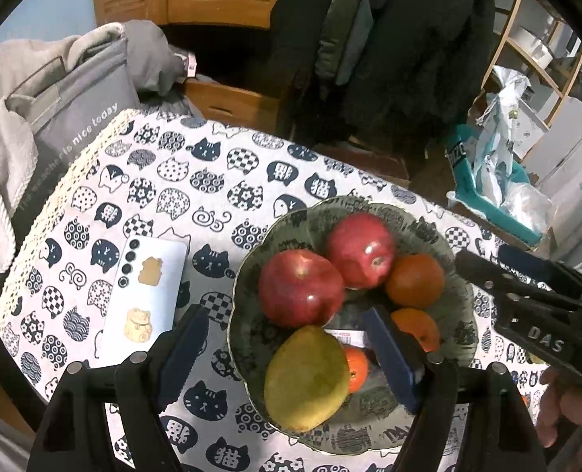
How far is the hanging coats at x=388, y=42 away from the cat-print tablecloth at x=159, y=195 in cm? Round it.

Approx. 44 centimetres

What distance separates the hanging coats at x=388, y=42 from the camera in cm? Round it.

Approx. 30 centimetres

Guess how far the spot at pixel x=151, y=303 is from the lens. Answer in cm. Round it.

Approx. 21 centimetres

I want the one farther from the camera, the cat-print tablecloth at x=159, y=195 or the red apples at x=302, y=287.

The cat-print tablecloth

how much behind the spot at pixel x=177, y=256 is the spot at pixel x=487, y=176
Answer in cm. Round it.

Approx. 20 centimetres

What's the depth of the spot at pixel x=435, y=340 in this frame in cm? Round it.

Approx. 19 centimetres

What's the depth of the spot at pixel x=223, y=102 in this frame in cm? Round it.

Approx. 67 centimetres

